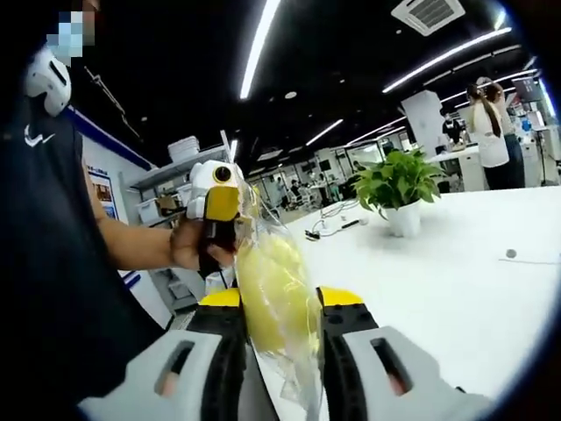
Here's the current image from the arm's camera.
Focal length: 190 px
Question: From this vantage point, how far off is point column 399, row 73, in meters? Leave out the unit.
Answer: 2.511

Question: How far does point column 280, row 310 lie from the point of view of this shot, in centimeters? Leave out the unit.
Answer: 8.0

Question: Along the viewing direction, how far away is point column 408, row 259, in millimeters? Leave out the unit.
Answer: 466

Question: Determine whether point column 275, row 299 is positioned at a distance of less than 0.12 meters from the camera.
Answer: yes

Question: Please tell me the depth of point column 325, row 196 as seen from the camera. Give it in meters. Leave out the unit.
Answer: 5.365

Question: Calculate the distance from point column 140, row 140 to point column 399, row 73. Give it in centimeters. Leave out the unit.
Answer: 530.5

